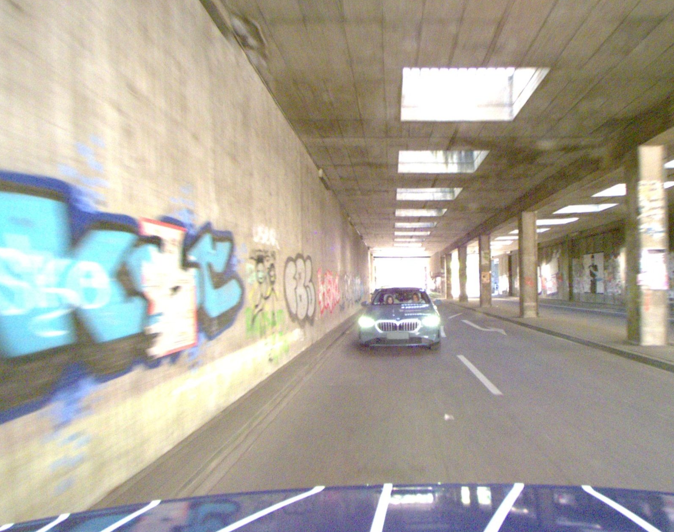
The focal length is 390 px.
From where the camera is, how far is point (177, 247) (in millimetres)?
4075

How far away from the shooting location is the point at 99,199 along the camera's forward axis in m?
3.13

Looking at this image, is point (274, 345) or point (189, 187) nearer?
point (189, 187)

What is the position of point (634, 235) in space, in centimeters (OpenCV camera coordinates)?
(610, -63, 720)

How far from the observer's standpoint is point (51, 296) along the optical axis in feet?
8.76

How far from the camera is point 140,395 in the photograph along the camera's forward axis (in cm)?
340

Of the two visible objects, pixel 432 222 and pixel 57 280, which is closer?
pixel 57 280

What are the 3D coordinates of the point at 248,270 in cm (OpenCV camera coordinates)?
(-122, 8, 583)

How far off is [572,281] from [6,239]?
3109cm

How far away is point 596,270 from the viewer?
23.5 m

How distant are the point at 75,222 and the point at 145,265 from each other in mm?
735

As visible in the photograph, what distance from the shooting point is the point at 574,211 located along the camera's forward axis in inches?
704

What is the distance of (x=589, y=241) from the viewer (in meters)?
24.4

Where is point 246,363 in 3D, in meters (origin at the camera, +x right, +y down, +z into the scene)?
(-1.23, 1.39, 5.63)

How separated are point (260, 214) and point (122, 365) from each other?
3721 mm

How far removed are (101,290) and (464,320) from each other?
591 inches

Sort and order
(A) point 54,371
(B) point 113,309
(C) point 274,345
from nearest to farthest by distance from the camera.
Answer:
(A) point 54,371
(B) point 113,309
(C) point 274,345

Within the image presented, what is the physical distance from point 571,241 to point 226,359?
29.0 metres

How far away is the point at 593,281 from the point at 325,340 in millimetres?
21376

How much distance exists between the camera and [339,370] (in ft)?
25.4

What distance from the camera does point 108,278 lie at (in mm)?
3155

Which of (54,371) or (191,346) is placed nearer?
(54,371)

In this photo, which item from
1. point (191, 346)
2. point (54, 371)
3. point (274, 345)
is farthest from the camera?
point (274, 345)
